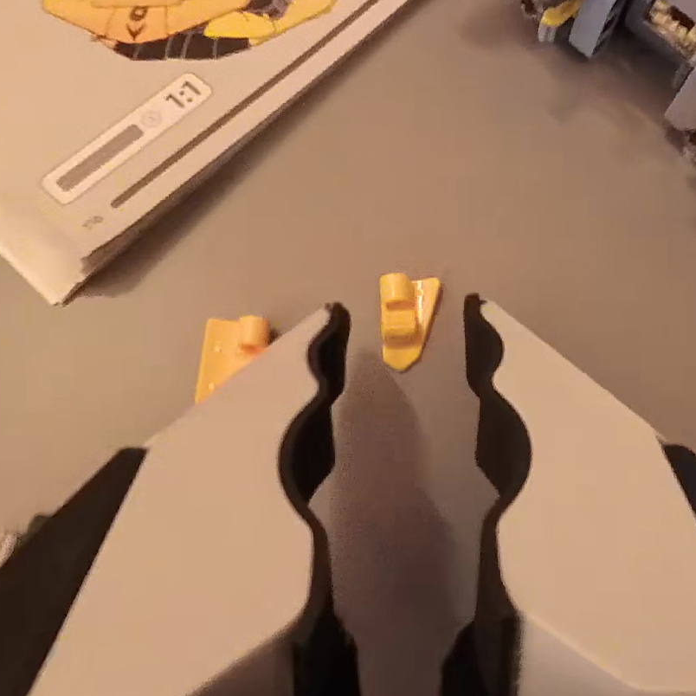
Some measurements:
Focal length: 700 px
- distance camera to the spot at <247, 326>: 163 millimeters.
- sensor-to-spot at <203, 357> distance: 165 millimeters.
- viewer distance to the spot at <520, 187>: 176 millimeters.
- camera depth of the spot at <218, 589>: 75 millimeters.
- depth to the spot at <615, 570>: 73 millimeters.
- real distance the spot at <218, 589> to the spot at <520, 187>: 135 millimeters.
